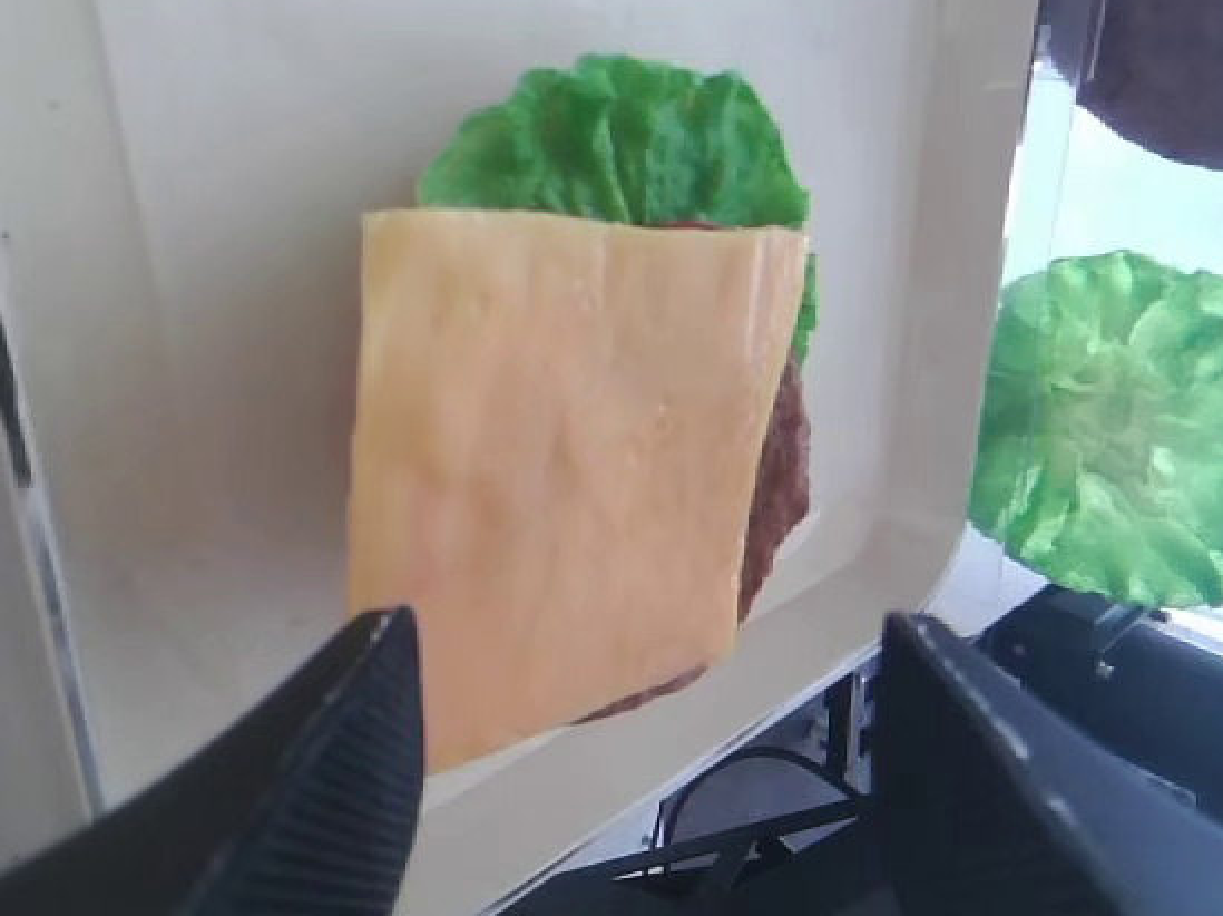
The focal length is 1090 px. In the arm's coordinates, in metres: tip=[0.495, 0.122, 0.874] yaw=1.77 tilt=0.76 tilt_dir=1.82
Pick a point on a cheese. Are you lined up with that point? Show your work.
Cheese: at (564, 411)
Going straight down, the gripper lands at: (422, 527)
Gap right in the image: about 0.025 m
Gap up in the image: about 0.011 m
Image right, in the arm's axes = (cos(yaw), sin(yaw)) = (cos(1.77), sin(1.77)) = (-0.198, 0.980)
Image up, in the arm's axes = (-sin(yaw), cos(yaw)) = (-0.980, -0.198)
Move = gap right * image right + gap up * image up = 0.025 * (-0.198, 0.980) + 0.011 * (-0.980, -0.198) = (-0.016, 0.022) m
New position = tip + move = (0.495, 0.122) + (-0.016, 0.022) = (0.479, 0.144) m
Distance to move = sqrt((-0.016)^2 + 0.022^2) = 0.027 m
Lined up (within 0.02 m)? 0.027 >= 0.02, so no
